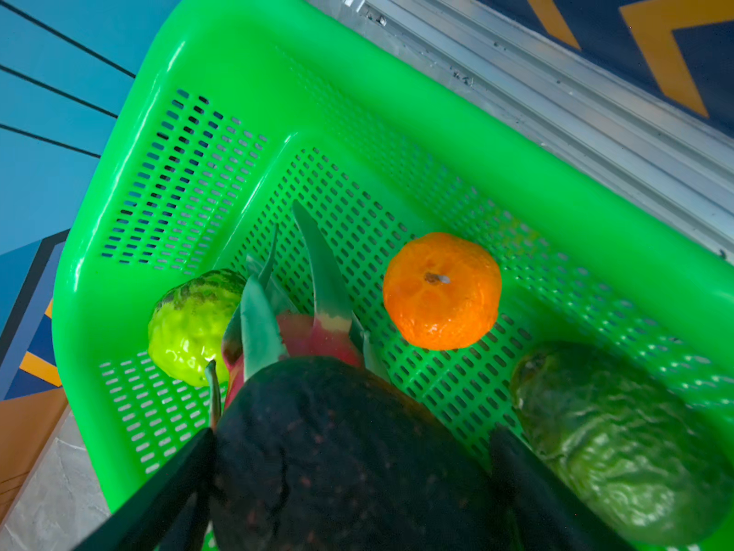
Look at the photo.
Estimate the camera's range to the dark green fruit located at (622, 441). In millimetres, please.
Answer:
112 millimetres from the camera.
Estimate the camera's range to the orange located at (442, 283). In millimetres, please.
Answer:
150 millimetres from the camera.
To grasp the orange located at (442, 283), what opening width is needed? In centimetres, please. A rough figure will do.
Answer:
It's about 6 centimetres across.
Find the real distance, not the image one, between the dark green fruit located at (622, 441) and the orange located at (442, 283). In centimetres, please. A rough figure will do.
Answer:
Roughly 8 centimetres in a straight line.
